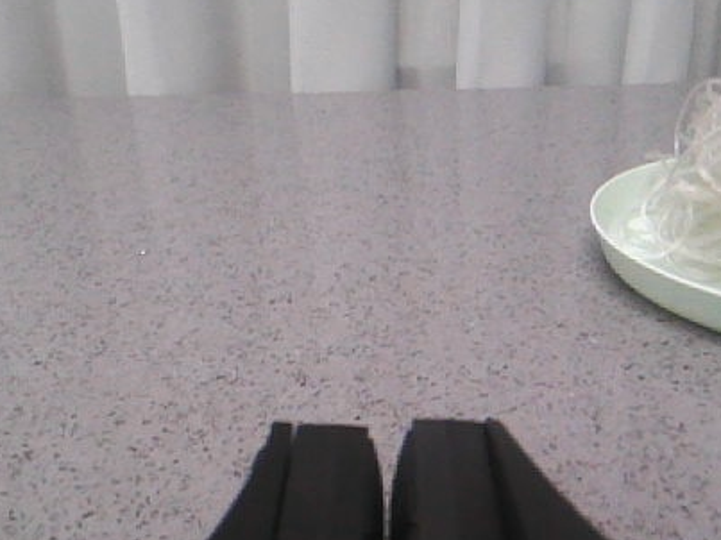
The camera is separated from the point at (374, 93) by 0.680 m.
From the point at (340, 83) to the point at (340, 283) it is 0.363 m.
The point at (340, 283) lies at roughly 0.366 m from the camera.
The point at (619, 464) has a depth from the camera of 0.246 m.
